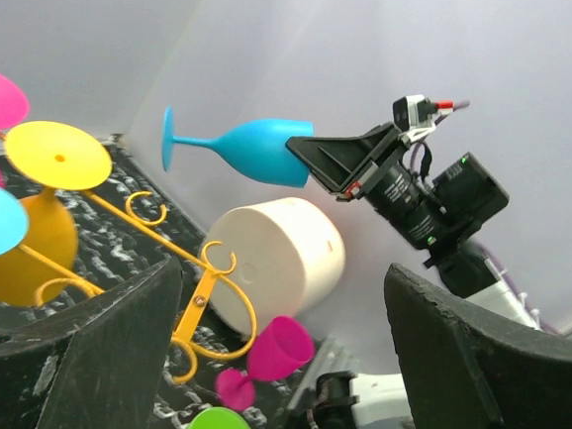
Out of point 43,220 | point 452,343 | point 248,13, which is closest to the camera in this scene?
point 452,343

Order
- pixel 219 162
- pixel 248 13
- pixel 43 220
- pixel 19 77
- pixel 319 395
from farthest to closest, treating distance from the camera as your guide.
pixel 219 162 → pixel 248 13 → pixel 19 77 → pixel 319 395 → pixel 43 220

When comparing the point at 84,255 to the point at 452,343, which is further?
the point at 84,255

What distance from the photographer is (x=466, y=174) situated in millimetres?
407

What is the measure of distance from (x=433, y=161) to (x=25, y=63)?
2.502 ft

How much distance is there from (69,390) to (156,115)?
0.996 meters

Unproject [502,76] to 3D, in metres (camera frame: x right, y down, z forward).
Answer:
(0.373, -0.237, 0.665)

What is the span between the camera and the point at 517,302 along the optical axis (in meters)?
0.456

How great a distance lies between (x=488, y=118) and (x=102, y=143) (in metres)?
0.848

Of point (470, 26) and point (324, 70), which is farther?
point (324, 70)

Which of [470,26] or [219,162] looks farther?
[219,162]

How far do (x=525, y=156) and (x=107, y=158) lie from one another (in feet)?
2.212

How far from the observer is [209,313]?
759mm

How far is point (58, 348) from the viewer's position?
70 millimetres

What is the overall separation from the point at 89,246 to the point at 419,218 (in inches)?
22.41

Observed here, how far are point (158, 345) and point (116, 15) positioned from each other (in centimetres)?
80.2

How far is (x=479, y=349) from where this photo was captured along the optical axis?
0.074m

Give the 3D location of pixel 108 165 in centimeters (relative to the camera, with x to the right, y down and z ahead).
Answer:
(-14.8, -4.0, 32.1)

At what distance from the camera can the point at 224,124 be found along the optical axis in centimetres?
91.4

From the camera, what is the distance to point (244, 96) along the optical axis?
877 mm

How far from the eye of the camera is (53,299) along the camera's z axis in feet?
1.898

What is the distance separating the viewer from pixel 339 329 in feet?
3.038

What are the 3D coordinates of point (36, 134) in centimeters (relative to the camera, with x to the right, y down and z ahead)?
(-19.6, -6.3, 30.0)
